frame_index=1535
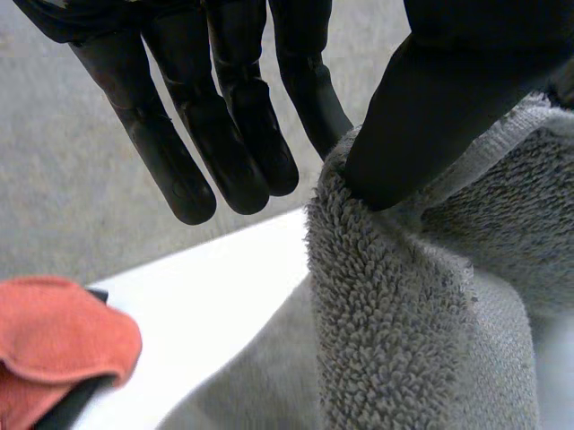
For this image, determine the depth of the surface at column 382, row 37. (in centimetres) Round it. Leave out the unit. 84
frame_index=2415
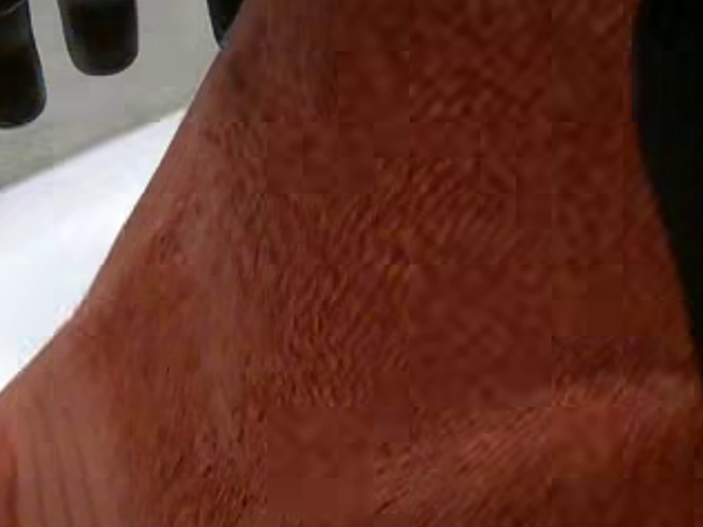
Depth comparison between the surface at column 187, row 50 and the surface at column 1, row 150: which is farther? surface at column 187, row 50
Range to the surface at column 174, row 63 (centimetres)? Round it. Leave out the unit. 79
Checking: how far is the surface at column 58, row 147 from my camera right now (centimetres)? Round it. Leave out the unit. 70
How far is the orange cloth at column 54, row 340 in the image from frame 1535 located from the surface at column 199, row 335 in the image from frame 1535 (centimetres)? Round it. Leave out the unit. 13
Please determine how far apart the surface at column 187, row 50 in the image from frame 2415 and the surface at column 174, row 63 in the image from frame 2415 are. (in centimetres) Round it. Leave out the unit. 2
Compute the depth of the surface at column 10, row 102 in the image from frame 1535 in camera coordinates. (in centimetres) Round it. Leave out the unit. 55
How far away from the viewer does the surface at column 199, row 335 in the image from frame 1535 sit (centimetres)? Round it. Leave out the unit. 37
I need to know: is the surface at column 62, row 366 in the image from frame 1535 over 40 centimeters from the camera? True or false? False.
